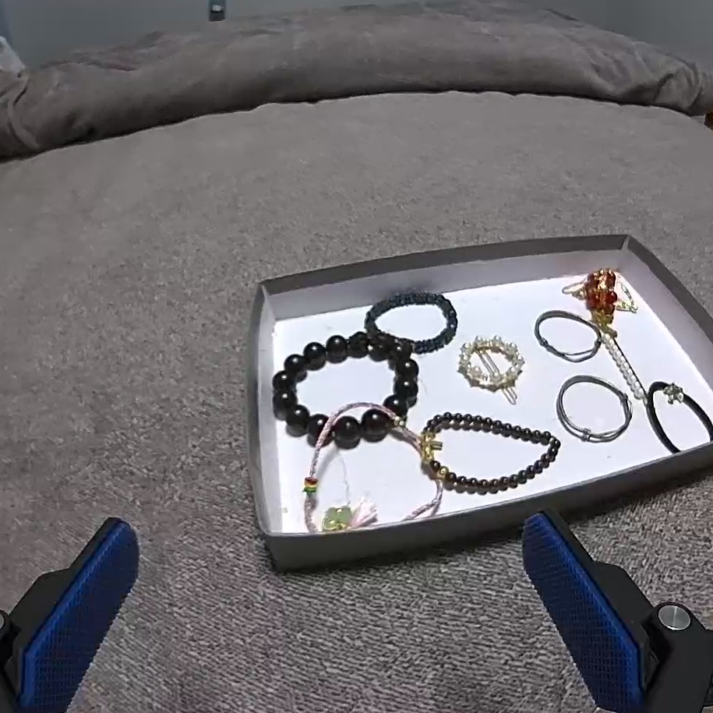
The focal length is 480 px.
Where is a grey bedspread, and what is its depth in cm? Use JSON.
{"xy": [59, 339], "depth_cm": 34.3}
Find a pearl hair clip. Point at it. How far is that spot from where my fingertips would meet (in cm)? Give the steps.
Where the fingertips would meet: at (331, 511), depth ≈ 13.1 cm
Pearl hair clip: at (491, 365), depth ≈ 28.1 cm
Forward = object depth - fingertip depth = 28.1 - 13.1 = 15.0 cm
Right of the fingertips ≈ 9.7 cm
Down from the fingertips ≈ -4.8 cm
Straight-line distance = sqrt(forward^2 + right^2 + down^2) = sqrt(15.0^2 + 9.7^2 + (-4.8)^2) = 18.5 cm
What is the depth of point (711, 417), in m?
0.230
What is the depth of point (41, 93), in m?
0.673
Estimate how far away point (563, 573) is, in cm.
8.7
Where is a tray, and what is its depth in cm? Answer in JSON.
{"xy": [499, 511], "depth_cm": 18.7}
